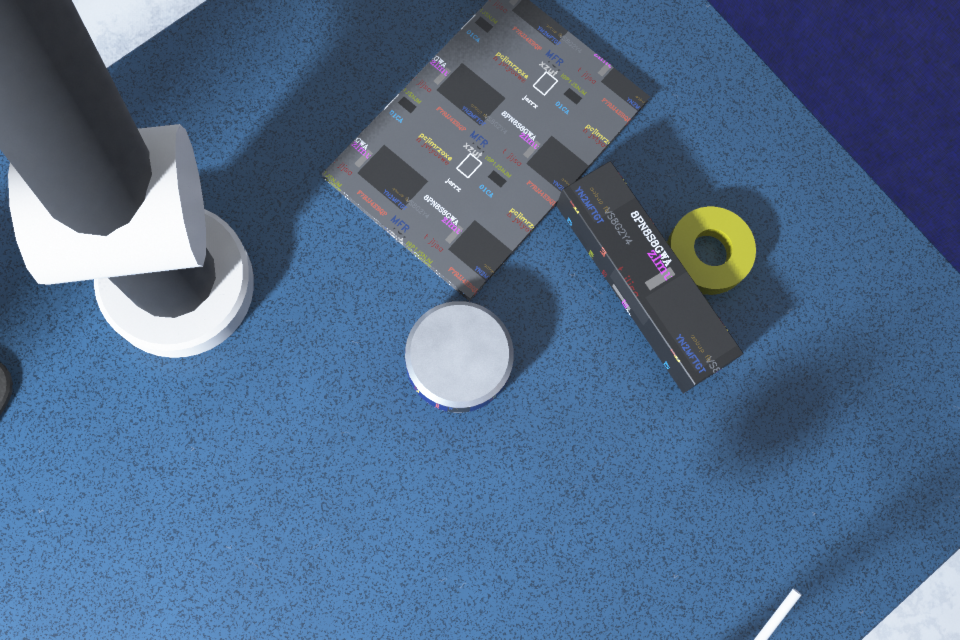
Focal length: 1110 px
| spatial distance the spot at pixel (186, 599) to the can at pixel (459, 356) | 27.8 cm |
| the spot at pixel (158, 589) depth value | 84.8 cm |
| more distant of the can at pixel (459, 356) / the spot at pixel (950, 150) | the spot at pixel (950, 150) |
